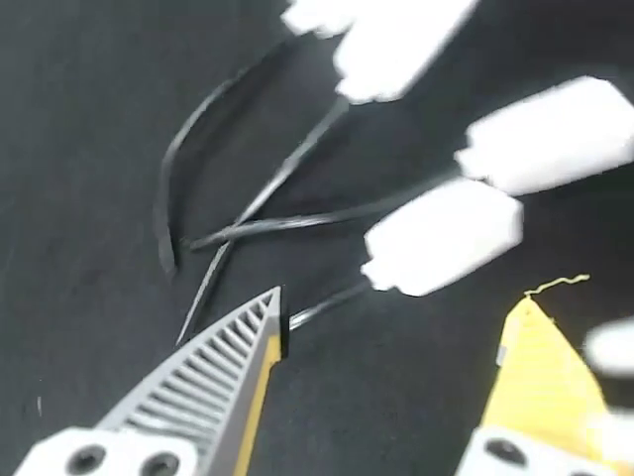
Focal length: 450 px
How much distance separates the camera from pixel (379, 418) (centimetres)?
Approximately 20.2 centimetres
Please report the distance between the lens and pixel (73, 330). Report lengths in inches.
Approximately 8.9 inches
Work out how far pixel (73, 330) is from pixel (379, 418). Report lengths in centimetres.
Approximately 15.5 centimetres
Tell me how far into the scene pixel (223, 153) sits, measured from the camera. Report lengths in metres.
Approximately 0.211 metres
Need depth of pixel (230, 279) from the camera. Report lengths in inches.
Approximately 8.3 inches
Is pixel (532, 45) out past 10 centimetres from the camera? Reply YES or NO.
YES
